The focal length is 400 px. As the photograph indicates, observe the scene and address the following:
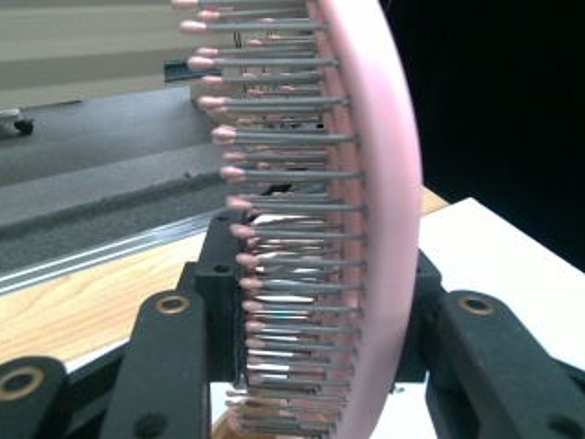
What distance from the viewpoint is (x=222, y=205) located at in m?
1.381

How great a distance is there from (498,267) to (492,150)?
33.60 inches

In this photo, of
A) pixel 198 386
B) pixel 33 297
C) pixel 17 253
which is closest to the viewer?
pixel 198 386

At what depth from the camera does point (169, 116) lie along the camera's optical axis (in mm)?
1798

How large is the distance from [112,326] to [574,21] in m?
1.064

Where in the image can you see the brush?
[346,220]

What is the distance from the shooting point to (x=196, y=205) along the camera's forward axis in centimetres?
135.7

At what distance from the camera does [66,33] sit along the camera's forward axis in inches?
40.35

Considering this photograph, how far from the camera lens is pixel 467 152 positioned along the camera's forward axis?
4.036 feet

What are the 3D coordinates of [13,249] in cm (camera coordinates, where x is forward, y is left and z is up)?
(107.0, 80.3, -8.7)

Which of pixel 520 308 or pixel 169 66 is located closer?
pixel 520 308

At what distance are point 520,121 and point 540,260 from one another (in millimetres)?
761

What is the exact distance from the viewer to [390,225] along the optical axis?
67 millimetres

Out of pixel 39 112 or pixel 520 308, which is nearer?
pixel 520 308

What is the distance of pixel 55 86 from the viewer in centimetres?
107.7

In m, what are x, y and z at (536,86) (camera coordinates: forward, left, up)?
(0.989, -0.575, 0.315)

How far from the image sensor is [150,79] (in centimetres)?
123.8

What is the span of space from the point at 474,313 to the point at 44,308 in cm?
32.4
